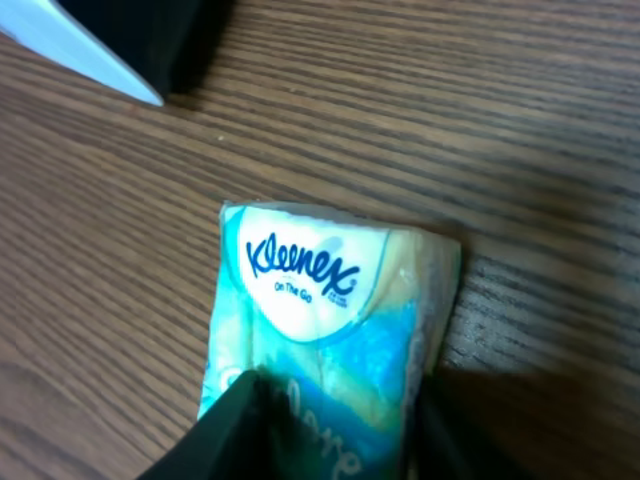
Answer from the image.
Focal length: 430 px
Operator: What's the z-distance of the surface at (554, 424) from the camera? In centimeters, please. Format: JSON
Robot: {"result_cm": 8.5}
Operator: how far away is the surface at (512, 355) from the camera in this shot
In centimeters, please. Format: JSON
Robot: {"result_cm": 9.0}
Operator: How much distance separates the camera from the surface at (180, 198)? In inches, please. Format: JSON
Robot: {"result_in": 5.3}
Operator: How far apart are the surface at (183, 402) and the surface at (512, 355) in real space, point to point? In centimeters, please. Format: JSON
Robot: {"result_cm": 9.3}
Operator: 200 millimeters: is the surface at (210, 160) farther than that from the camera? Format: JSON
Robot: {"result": false}
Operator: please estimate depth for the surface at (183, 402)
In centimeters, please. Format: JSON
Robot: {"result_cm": 12.9}
